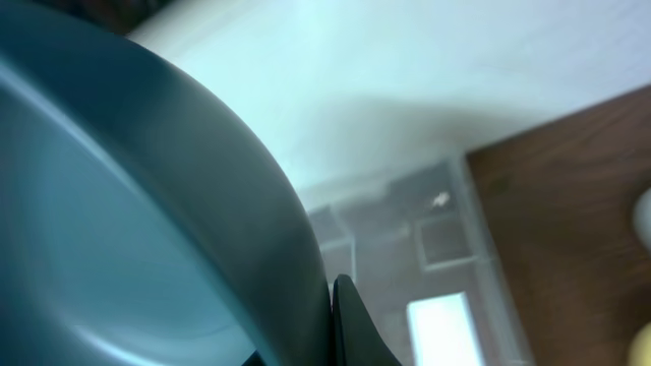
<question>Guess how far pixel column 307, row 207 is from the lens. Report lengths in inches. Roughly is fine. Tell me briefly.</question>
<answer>In camera coordinates, pixel column 307, row 207 has a depth of 23 in.</answer>
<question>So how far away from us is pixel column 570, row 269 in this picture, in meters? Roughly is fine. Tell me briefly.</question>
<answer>From where the picture was taken, pixel column 570, row 269 is about 0.36 m away.</answer>
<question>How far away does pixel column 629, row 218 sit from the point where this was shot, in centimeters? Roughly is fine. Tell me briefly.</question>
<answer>The distance between the lens and pixel column 629, row 218 is 36 cm.</answer>
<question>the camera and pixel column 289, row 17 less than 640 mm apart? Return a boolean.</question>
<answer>True</answer>
